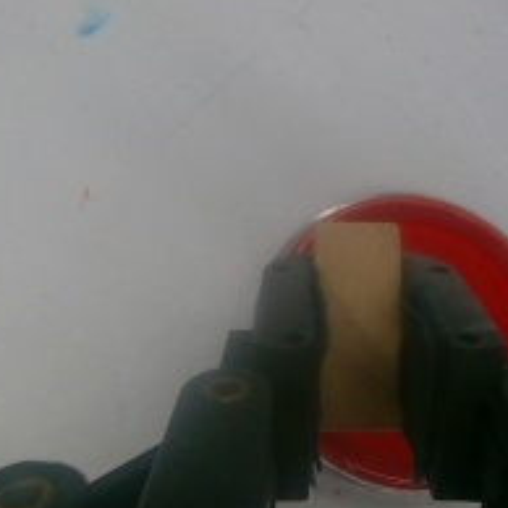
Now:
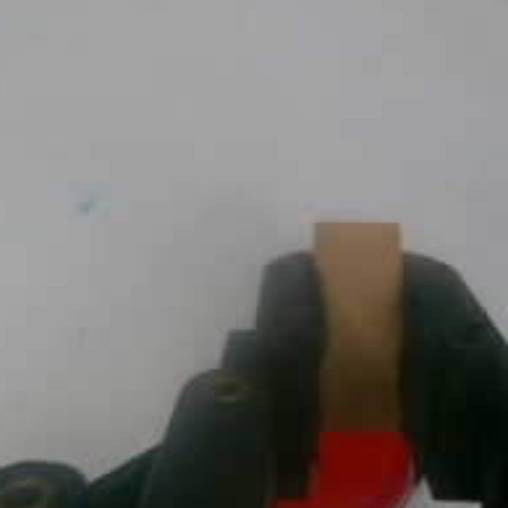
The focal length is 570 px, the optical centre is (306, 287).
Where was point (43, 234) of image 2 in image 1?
[30, 61]
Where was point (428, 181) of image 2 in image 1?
out of view
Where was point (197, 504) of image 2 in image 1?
on the gripper
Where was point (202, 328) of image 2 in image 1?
[249, 194]
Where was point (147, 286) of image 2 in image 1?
[174, 136]
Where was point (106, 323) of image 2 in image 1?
[117, 183]
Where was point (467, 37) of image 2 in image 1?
out of view
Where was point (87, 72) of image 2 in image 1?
out of view
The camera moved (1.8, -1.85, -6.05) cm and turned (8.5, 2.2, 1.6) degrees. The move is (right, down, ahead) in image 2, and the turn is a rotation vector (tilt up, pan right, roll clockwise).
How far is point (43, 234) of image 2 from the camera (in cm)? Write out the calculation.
In image 1: (30, 61)
Lens distortion: small
Corrected for the turn = (30, 61) rotated by (-8.5, -2.2, -1.6) degrees = (11, 158)
Shift in y = 158 - 234 = -76 px
Pixels from centre = 158 - 287 = -129 px
Depth = (focal length · move down - pixels from centre · move ahead) / shift = (570 · (-1.85) - (-129) · (-6.05)) / (-76) = (-1054.5 - 780.45) / (-76) = -1834.95 / (-76) = 24.1 cm
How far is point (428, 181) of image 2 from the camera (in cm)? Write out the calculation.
In image 1: out of view, so can't triangulate
Depth by eye ≈ 27.3 cm
